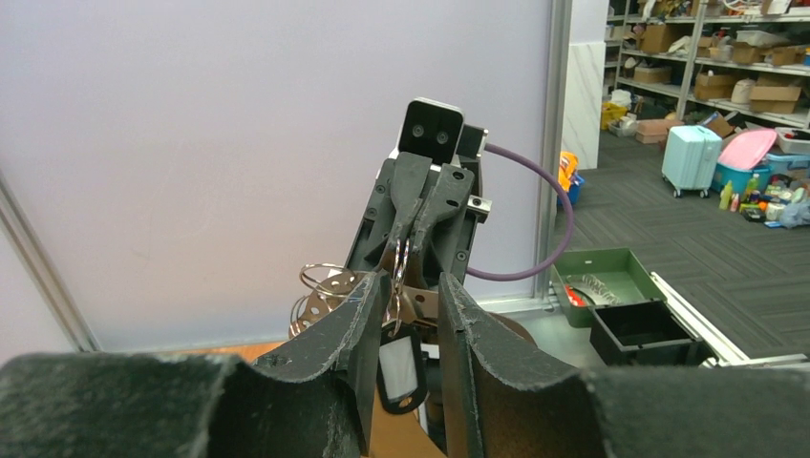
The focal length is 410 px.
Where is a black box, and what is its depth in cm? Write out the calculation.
Location: (631, 329)
Edges: (591, 333), (688, 333)
Size in the image = 688 - 591 = 97 px
Physical size ≈ 16.6 cm
Distance = focal length × physical size / size in the image = 410 × 16.6 / 97 = 70.2 cm
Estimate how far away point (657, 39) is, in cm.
479.0
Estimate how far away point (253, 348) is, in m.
0.86
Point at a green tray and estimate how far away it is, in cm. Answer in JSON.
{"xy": [614, 266], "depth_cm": 96.3}
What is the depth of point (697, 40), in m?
4.20
